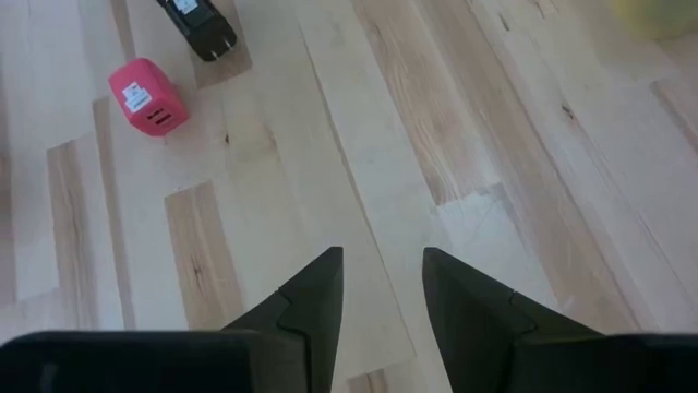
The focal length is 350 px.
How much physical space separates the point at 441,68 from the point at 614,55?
0.372 ft

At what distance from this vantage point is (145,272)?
244mm

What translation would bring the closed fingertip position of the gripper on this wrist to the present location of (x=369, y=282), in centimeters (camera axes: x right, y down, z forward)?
(0.0, 3.4, 11.3)

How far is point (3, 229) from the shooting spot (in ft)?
0.878

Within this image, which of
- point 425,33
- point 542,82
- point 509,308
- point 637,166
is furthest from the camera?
point 425,33

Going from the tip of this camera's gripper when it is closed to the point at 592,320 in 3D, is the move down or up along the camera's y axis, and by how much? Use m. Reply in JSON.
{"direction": "down", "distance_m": 0.051}

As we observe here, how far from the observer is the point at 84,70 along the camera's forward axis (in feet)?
0.962

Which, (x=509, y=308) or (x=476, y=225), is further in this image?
(x=476, y=225)

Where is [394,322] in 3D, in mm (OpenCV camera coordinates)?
(26, 75, 215)

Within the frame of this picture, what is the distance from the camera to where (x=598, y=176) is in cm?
21.8

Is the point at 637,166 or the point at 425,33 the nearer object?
the point at 637,166

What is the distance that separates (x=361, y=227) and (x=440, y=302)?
14.2 centimetres

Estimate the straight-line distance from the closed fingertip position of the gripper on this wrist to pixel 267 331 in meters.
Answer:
0.057

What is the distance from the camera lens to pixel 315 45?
268 mm

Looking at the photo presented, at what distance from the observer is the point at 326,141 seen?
0.249 meters

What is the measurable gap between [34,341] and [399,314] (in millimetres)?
198

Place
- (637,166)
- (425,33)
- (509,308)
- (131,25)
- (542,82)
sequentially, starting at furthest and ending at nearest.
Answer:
1. (131,25)
2. (425,33)
3. (542,82)
4. (637,166)
5. (509,308)

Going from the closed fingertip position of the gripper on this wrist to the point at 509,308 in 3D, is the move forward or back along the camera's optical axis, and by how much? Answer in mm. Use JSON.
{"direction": "back", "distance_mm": 42}

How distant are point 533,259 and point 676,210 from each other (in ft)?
0.288

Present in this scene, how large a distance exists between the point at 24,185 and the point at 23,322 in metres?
0.104

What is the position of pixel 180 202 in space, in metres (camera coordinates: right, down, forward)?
(-0.123, 0.003, 0.253)

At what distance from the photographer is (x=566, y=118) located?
0.751 ft

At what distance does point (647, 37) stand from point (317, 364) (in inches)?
11.68

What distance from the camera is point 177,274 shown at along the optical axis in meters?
0.241

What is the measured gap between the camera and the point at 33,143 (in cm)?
28.3

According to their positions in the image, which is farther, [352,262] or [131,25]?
[131,25]

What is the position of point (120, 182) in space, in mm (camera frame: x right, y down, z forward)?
(-173, -12, 264)
